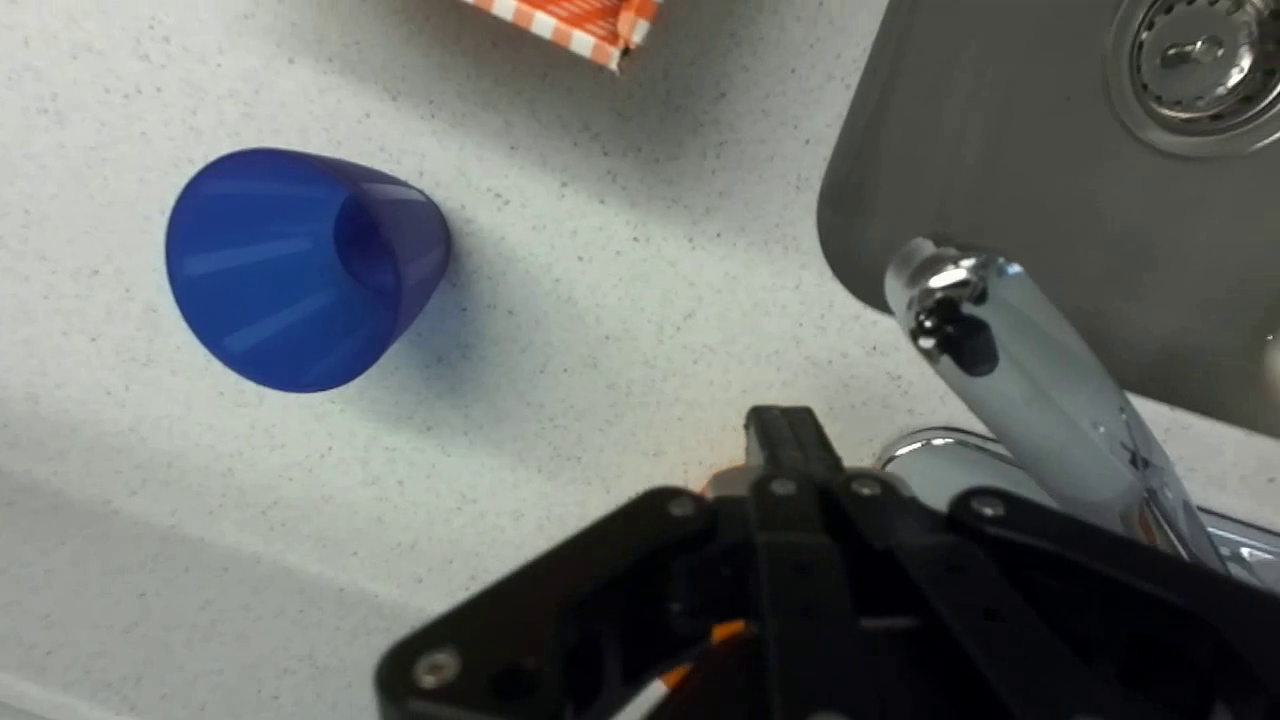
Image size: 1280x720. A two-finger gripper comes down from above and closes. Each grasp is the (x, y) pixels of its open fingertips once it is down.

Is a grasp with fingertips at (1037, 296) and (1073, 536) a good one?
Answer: No

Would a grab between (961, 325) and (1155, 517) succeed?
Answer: No

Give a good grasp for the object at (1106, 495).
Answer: [[968, 476], [1140, 349]]

